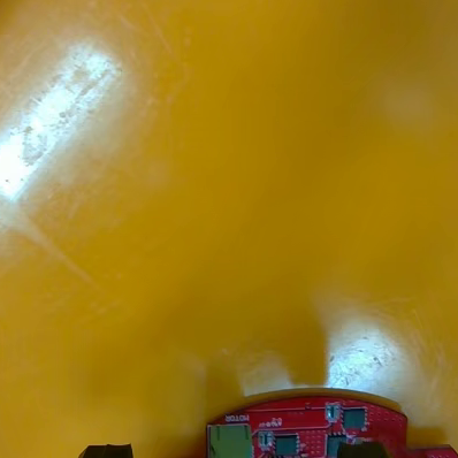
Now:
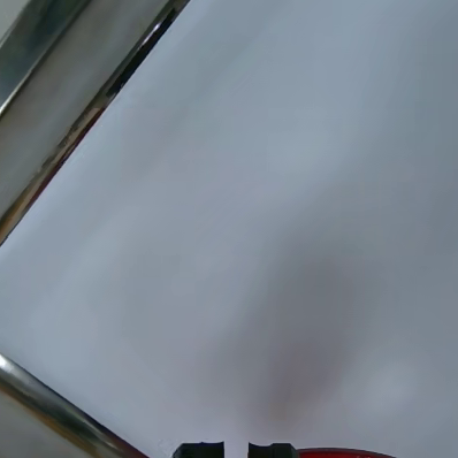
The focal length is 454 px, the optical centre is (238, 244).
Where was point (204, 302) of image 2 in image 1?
out of view
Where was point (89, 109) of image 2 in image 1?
out of view
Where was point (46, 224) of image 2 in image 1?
out of view
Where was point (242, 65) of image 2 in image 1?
out of view
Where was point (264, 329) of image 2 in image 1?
out of view
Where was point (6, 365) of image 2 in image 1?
out of view
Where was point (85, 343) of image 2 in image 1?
out of view
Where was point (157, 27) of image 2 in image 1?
out of view
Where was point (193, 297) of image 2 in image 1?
out of view
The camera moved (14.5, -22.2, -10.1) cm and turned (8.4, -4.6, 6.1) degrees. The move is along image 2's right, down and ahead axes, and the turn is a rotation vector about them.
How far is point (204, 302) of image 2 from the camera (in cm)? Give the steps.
Same point in image 1: out of view, so can't triangulate
Depth by eye ≈ 16.4 cm
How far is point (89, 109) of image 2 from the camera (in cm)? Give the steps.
Same point in image 1: out of view, so can't triangulate
Depth by eye ≈ 14.9 cm
